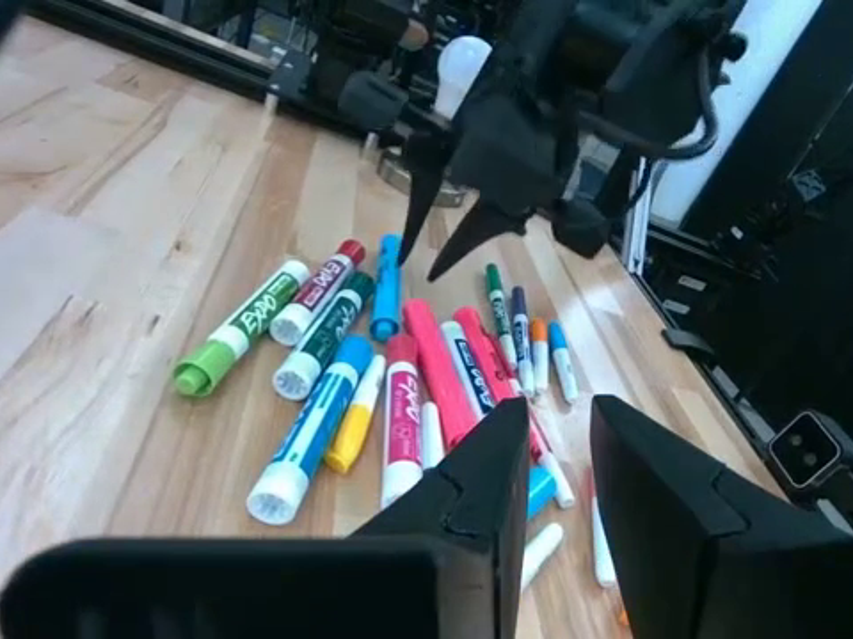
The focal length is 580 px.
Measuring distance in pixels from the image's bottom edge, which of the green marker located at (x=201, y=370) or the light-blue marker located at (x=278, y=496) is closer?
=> The light-blue marker.
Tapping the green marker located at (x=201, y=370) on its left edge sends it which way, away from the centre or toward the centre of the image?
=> Toward the centre.
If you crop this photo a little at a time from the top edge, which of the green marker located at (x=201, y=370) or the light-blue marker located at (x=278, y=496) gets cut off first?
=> The green marker.
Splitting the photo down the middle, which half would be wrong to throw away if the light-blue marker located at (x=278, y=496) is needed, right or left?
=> Left.
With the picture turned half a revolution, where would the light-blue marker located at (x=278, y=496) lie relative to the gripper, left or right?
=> Right.
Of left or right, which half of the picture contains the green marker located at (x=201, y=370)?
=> Left.
